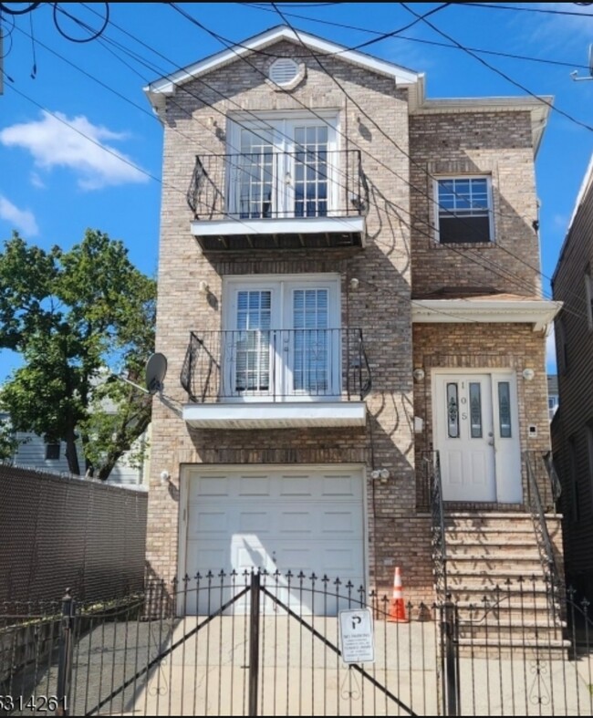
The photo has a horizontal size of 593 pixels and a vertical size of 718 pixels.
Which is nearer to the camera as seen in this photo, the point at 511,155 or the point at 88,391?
the point at 511,155

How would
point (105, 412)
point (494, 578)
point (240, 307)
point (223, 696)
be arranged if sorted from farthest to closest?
point (105, 412)
point (240, 307)
point (494, 578)
point (223, 696)

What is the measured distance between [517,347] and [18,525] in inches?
311

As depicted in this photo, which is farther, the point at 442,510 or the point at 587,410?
the point at 587,410

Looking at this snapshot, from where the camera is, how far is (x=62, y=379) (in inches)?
1005

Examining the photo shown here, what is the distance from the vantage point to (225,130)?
1435 cm

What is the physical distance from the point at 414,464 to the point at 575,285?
650 cm

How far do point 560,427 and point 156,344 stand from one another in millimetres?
10147

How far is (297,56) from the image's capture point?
14.5m

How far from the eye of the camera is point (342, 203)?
45.7ft

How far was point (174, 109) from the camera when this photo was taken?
47.7 ft

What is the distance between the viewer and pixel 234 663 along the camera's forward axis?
9.82m

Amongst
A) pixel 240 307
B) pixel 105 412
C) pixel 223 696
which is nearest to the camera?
pixel 223 696

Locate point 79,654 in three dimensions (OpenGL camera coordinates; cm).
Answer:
(-263, -358, -1048)

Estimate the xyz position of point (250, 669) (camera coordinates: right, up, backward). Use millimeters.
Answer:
(-388, -2612, -7277)

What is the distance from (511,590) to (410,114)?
27.4 ft

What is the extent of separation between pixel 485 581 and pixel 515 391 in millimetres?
3528

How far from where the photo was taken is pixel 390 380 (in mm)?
13266

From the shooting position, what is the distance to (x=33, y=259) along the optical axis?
92.2ft

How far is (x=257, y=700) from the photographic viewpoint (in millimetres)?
7914

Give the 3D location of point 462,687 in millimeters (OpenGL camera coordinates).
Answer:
(1694, -3341, -8789)

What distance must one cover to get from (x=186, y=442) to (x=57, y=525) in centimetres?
238

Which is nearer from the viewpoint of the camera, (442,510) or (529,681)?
(529,681)
